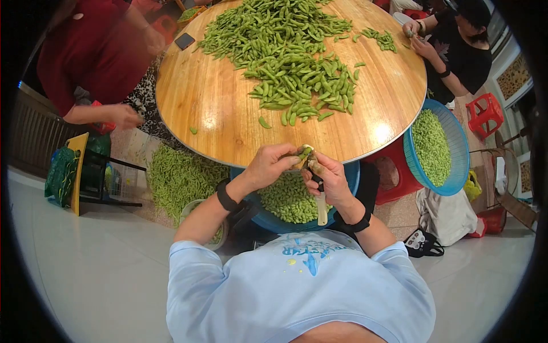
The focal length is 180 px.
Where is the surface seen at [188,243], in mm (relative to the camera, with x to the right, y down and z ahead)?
(-171, 152, 286)

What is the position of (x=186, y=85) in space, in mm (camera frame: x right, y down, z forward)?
(-318, -280, 512)

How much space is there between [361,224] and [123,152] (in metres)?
2.349

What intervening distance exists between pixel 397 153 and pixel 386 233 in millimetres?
482

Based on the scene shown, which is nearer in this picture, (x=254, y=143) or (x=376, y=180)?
(x=254, y=143)

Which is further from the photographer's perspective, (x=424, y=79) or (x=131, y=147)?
(x=131, y=147)

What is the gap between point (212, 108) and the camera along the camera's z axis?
0.472m

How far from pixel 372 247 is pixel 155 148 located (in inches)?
69.95

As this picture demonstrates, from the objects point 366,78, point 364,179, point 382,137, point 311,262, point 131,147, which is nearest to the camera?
point 311,262

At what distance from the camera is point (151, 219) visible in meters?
1.231

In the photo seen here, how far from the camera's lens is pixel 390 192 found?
761 millimetres

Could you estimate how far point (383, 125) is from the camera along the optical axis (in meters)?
0.393

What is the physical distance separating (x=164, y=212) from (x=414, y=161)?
5.477 feet

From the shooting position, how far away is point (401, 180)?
2.226ft

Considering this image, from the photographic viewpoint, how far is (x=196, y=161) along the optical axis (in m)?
1.179

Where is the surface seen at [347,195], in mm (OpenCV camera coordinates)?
(140, 60, 325)

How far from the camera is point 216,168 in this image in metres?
1.113

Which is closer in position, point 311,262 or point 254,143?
point 311,262

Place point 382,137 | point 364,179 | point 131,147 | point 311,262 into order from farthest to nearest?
point 131,147
point 364,179
point 382,137
point 311,262

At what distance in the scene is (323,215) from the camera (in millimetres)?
369

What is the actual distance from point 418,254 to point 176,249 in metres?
1.240

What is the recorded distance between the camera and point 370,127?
1.303ft

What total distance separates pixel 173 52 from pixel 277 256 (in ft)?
2.882
